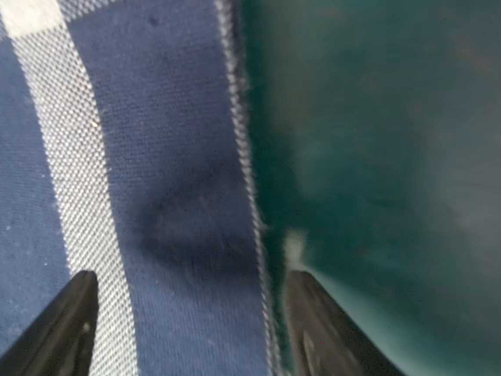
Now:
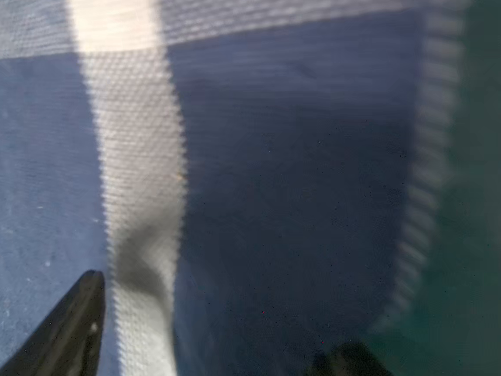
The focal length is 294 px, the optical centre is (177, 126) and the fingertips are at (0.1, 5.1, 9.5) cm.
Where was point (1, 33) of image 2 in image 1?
out of view
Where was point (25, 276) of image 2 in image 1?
out of view
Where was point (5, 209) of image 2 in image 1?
out of view
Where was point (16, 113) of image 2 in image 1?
out of view
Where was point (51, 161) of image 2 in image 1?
[2, 136]
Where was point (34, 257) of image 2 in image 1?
out of view
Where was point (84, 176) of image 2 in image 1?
[28, 142]
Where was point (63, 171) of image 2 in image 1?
[11, 143]
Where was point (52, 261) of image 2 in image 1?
[12, 225]
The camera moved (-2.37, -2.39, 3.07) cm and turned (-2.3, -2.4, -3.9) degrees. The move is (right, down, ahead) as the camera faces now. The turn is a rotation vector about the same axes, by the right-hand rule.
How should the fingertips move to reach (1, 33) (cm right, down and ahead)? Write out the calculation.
Match in image 1: out of view, so can't triangulate
Estimated depth ≈ 10.3 cm
Right of the camera ≈ -6.2 cm
Down from the camera ≈ -3.1 cm
Offset = (right, down, depth) - fingertips = (-6.2, -3.1, 10.3) - (0.1, 5.1, 9.5) = (-6.3, -8.2, 0.8) cm
Is that point where the fingertips would close? no
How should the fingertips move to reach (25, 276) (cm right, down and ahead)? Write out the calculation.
Match in image 1: out of view, so can't triangulate
Estimated depth ≈ 13.3 cm
Right of the camera ≈ -6.9 cm
Down from the camera ≈ 6.3 cm
Offset = (right, down, depth) - fingertips = (-6.9, 6.3, 13.3) - (0.1, 5.1, 9.5) = (-7.0, 1.2, 3.8) cm
Is that point where the fingertips would close? no
